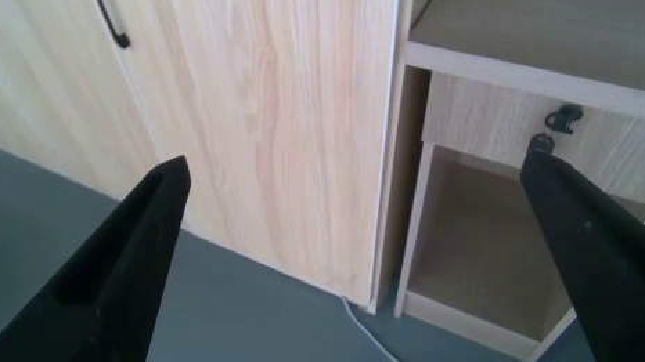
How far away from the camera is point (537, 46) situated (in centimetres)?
44.7

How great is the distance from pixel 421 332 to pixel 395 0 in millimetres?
728

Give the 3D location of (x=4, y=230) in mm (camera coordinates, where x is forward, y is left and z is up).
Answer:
(1134, 804, -125)

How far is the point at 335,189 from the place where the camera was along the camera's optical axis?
0.679 meters

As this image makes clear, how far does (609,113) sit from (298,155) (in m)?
0.378

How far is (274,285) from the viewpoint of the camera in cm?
101.7

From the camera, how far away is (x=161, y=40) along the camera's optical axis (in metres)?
0.607

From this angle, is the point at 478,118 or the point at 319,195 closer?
the point at 478,118

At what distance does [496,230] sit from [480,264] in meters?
0.089

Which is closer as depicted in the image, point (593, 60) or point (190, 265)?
point (593, 60)

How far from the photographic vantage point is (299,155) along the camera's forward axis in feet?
2.153

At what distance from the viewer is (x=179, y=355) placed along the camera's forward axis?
930mm

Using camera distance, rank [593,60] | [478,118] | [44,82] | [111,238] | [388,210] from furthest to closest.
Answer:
[44,82], [388,210], [478,118], [593,60], [111,238]

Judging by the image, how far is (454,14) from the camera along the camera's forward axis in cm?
48.5

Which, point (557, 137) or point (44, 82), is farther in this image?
point (44, 82)

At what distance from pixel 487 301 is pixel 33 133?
1.048 metres

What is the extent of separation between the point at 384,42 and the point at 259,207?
43.3cm

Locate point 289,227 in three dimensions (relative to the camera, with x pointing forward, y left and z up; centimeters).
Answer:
(81.7, 5.6, -8.4)

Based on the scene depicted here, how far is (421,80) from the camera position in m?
0.542

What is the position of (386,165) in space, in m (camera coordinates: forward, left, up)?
(0.601, -0.086, 0.020)

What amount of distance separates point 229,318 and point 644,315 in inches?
38.11

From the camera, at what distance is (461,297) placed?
0.878m

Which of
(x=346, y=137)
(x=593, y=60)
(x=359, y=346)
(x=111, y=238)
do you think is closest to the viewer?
(x=111, y=238)
